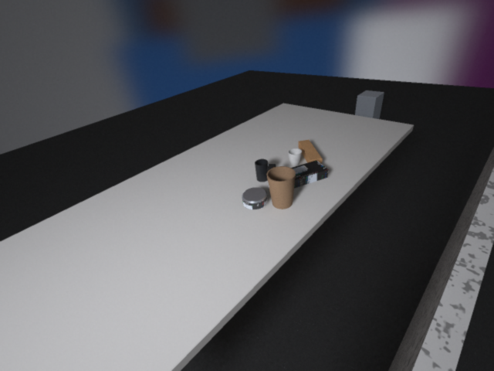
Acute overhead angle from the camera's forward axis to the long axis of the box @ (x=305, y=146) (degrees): 1°
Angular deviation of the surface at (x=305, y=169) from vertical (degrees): 90°
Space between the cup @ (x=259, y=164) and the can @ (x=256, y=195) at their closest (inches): 3.0 inches
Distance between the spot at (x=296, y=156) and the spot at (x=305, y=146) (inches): 4.7 inches
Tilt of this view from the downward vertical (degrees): 55°
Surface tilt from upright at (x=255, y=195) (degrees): 90°
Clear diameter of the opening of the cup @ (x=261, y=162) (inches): 1.6 inches
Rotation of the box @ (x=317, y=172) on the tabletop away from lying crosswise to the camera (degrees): 20°
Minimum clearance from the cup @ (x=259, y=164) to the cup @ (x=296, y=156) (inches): 4.3 inches
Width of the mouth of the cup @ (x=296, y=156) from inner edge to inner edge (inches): 1.9 inches
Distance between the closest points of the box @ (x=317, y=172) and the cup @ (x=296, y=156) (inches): 1.7 inches
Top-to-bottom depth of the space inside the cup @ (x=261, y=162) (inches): 2.7 inches
